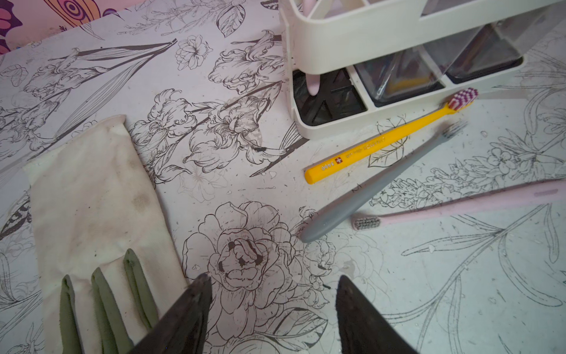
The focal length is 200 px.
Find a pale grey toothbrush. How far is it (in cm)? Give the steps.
Location: (337, 213)
Endpoints: (301, 239), (454, 124)
Size in pixels = sqrt((454 - 301)^2 + (239 - 124)^2) = 191 px
Actual size: about 17.5 cm
Depth = focal length * actual size / size in pixels = 200 * 17.5 / 191 = 18.3 cm
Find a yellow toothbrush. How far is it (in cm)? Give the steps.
Location: (462, 98)
Endpoints: (306, 179), (477, 91)
Size in pixels = sqrt((477 - 306)^2 + (179 - 91)^2) = 192 px
Actual size: about 18.0 cm
Depth = focal length * actual size / size in pixels = 200 * 18.0 / 192 = 18.8 cm
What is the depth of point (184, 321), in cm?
6.9
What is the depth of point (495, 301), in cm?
14.6
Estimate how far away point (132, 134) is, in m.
0.247
